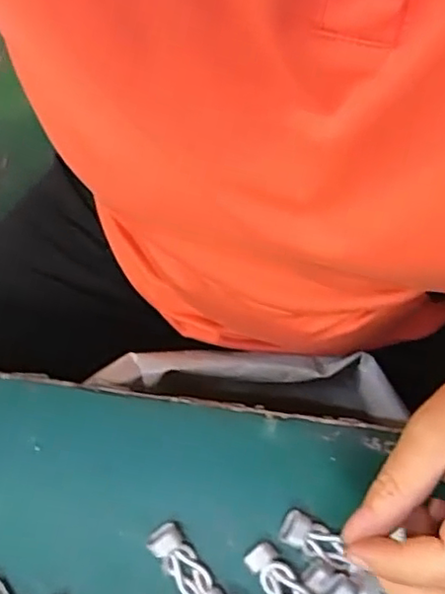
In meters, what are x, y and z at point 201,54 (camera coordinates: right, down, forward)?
(-0.006, -0.075, 0.191)

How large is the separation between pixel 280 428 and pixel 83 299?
0.814 ft

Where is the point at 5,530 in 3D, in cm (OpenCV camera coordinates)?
(-10.4, 11.2, 29.4)

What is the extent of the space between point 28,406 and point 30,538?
6.4 cm

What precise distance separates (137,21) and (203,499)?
0.215 m

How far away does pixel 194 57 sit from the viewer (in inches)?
7.58

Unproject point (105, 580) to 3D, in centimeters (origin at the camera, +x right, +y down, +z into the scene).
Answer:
(-5.5, 13.4, 28.6)

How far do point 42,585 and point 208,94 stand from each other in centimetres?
23.4

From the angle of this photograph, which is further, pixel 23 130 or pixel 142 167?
pixel 23 130

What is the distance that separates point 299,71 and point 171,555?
0.714ft

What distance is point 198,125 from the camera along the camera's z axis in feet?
0.696

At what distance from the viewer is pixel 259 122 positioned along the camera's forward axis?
0.206m

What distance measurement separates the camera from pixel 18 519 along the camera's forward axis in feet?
0.969

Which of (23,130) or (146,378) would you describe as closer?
(146,378)

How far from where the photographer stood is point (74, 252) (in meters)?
0.506

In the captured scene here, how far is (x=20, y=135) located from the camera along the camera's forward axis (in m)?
1.179

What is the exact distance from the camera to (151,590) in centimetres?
28.4

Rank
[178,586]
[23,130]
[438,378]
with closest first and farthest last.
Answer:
[178,586], [438,378], [23,130]

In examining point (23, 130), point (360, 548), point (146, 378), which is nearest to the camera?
point (360, 548)

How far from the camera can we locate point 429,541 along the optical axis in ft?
0.686

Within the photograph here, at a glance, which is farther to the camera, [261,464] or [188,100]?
[261,464]

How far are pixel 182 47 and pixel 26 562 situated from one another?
0.790 ft

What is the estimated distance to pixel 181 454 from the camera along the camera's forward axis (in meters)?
0.306
